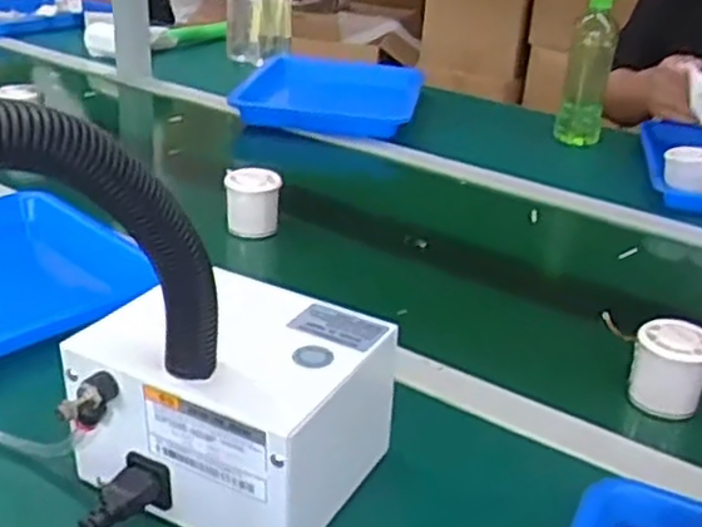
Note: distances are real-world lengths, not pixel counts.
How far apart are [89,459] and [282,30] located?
1.077m

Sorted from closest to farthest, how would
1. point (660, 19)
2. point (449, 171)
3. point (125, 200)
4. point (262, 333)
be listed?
1. point (125, 200)
2. point (262, 333)
3. point (449, 171)
4. point (660, 19)

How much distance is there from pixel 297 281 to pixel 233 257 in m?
0.085

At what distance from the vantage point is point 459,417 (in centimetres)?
61.2

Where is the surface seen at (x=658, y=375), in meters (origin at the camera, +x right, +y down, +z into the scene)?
(0.228, 0.083, 0.614)

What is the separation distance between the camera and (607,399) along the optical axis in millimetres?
665

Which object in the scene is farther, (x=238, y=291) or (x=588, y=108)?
(x=588, y=108)

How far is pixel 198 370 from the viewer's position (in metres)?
0.464

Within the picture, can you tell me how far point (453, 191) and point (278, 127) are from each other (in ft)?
0.965

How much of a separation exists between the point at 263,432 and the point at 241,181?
18.61 inches

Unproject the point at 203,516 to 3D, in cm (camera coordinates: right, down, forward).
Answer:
(-8.6, 14.7, 49.1)

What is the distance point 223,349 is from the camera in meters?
0.497

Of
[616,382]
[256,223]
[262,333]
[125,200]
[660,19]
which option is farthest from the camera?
[660,19]

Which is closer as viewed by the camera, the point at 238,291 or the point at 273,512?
the point at 273,512

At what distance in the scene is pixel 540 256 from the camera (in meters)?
1.034

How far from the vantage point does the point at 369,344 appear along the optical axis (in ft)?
1.658

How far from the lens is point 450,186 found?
111.8cm

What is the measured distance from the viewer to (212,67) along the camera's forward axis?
161.0 cm

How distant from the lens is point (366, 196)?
4.087 ft

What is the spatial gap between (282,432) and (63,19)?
57.81 inches

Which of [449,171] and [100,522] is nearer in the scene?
[100,522]

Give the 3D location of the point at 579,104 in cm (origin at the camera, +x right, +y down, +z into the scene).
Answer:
(33.0, -22.9, 120.8)

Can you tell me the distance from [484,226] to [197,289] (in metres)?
0.698
